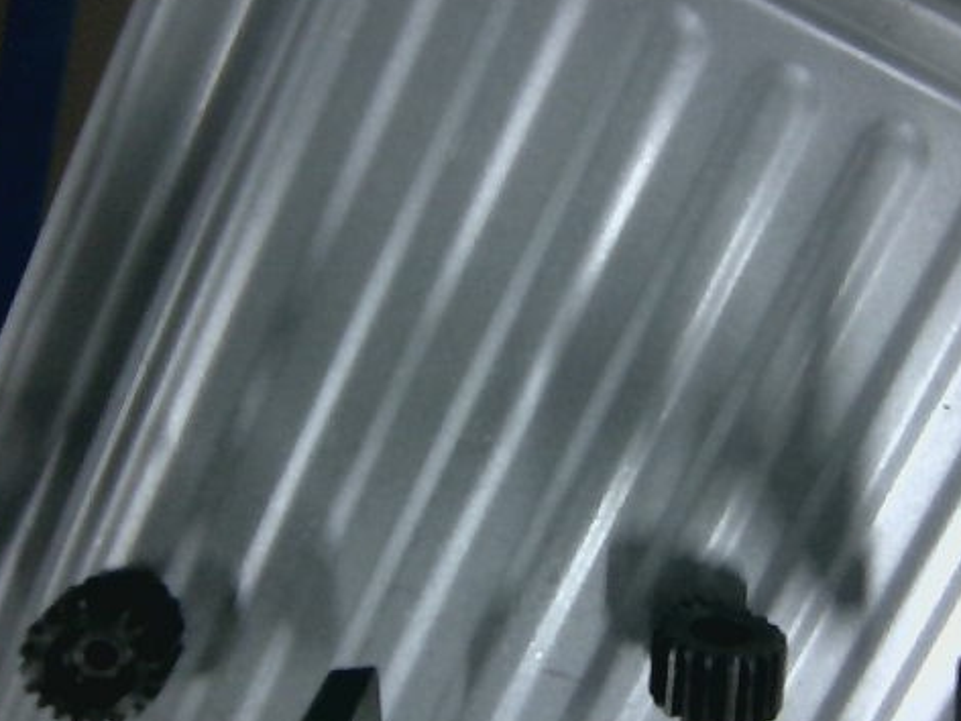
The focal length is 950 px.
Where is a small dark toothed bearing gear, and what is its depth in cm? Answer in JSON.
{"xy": [102, 650], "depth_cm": 14.4}
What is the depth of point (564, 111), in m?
0.15
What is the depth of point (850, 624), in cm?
16.2
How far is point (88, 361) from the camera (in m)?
0.15
